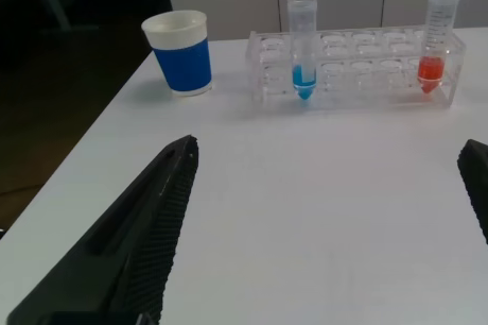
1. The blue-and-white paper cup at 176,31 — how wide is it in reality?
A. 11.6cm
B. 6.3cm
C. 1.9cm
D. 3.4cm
B
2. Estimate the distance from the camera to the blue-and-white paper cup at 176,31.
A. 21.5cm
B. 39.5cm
B
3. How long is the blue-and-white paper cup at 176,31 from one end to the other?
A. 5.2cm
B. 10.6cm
B
